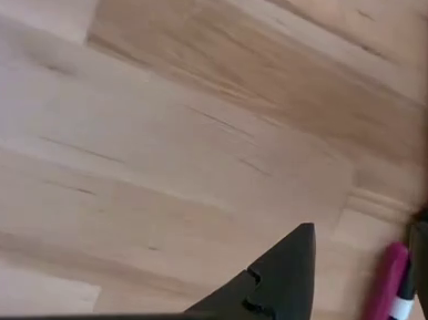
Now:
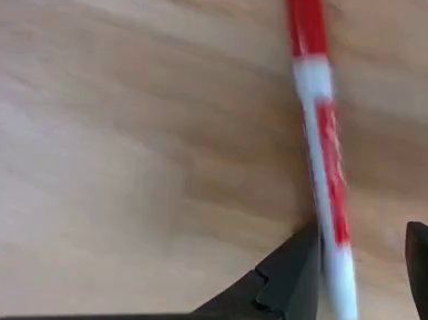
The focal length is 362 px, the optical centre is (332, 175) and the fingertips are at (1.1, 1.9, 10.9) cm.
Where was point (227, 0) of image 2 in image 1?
[399, 55]
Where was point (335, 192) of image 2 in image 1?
out of view
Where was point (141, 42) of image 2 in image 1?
[343, 77]
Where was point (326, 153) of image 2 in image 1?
out of view
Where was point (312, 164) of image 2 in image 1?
out of view
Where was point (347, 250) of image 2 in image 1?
out of view
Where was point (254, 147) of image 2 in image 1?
[401, 154]
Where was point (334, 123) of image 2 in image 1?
out of view
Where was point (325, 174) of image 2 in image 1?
out of view
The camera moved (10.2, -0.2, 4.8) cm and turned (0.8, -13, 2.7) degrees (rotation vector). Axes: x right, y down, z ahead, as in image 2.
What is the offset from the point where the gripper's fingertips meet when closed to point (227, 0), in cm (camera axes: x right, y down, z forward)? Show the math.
Same point in image 1: (399, 55)
Lens distortion: small
With the camera's turn undone = (399, 55) rotated by (-0.8, 13, -2.7) degrees = (482, 47)
Disparity in x = 482 - 227 = 255 px
Pixels from centre = 482 - 332 = 150 px
Depth = (focal length * move right - pixels from centre * move ahead) / disparity = (362 * 10.2 - 150 * 4.8) / 255 = (3692.4 - 720) / 255 = 2972.4 / 255 = 11.7 cm
Right of the camera = (x - centre x) * depth / focal length = (227 - 332) * 11.7 / 362 = -3.4 cm
Down from the camera = (y - centre y) * depth / focal length = (0 - 175) * 11.7 / 362 = -5.7 cm
Offset = (right, down, depth) - fingertips = (-3.4, -5.7, 11.7) - (1.1, 1.9, 10.9) = (-4.5, -7.6, 0.8) cm
Between the fingers? no
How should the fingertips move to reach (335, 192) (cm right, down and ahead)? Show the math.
Same point in image 1: out of view, so can't triangulate
Depth by eye: about 12.0 cm
Right of the camera = (x - centre x) * depth / focal length = (335 - 332) * 12.0 / 362 = 0.1 cm
Down from the camera = (y - centre y) * depth / focal length = (192 - 175) * 12.0 / 362 = 0.6 cm
Offset = (right, down, depth) - fingertips = (0.1, 0.6, 12.0) - (1.1, 1.9, 10.9) = (-1.0, -1.3, 1.1) cm
Between the fingers? maybe
